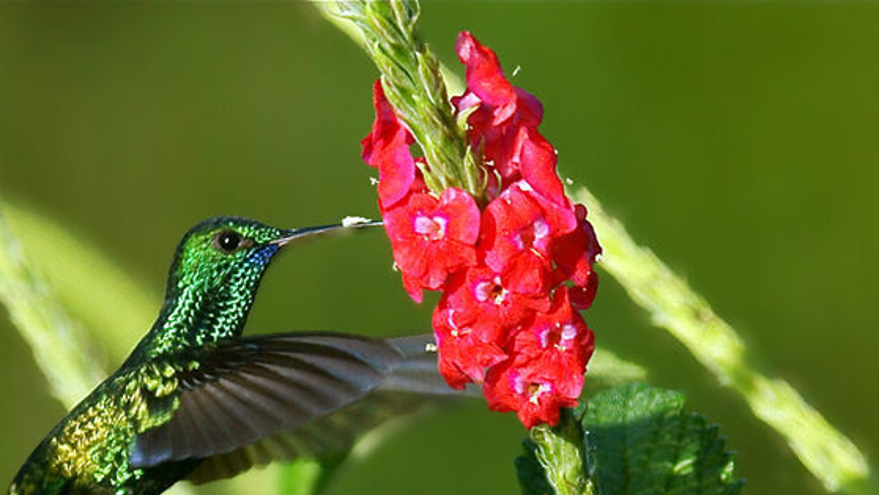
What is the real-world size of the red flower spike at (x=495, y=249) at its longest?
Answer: Estimated 2.3 inches.
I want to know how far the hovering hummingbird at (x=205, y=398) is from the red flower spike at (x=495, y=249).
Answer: Looks like 4.2 inches.
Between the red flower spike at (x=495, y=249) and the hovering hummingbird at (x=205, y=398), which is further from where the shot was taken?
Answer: The hovering hummingbird lies farther out.
